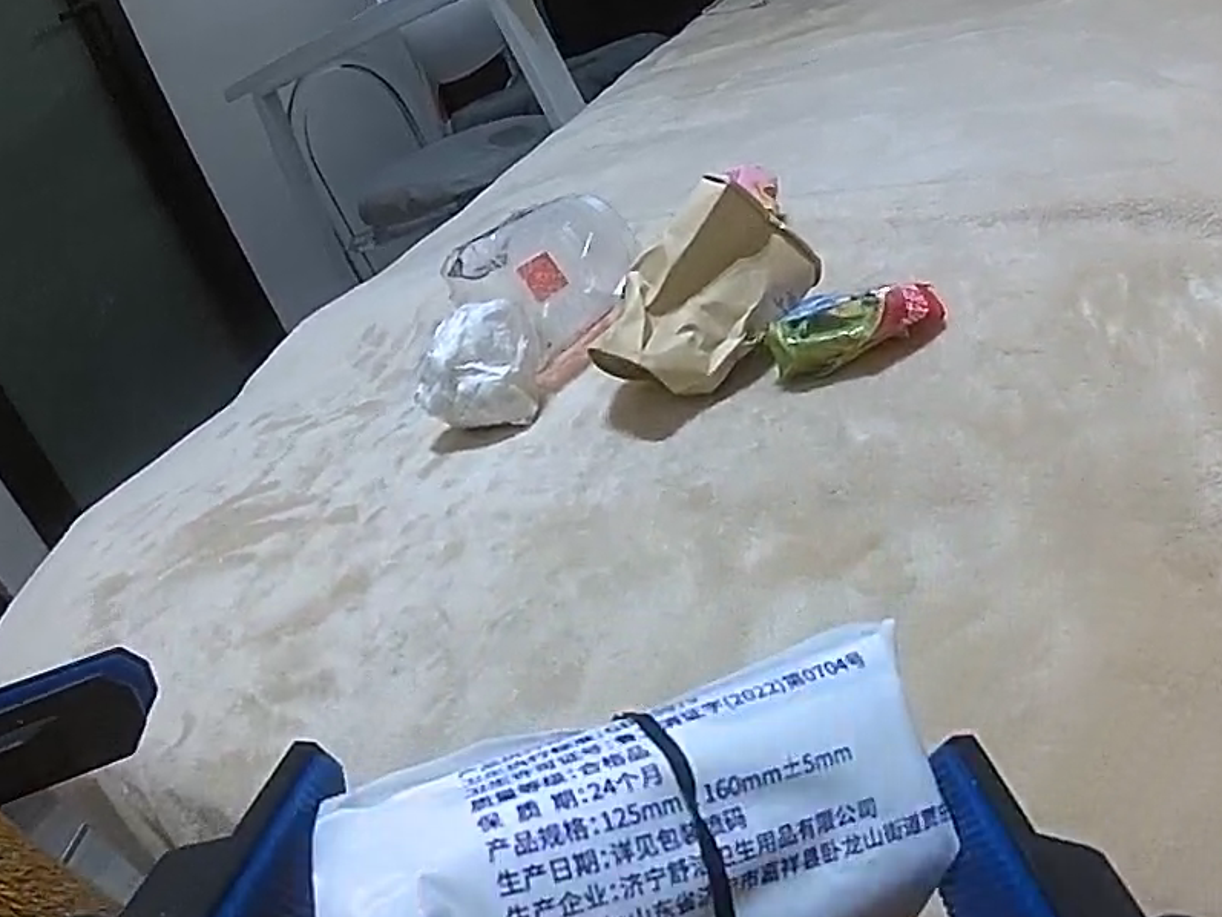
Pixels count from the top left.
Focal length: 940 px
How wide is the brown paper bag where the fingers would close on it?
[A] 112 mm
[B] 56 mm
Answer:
[B]
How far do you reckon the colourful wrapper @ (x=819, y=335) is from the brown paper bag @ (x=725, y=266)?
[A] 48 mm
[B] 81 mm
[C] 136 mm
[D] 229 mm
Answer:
[A]
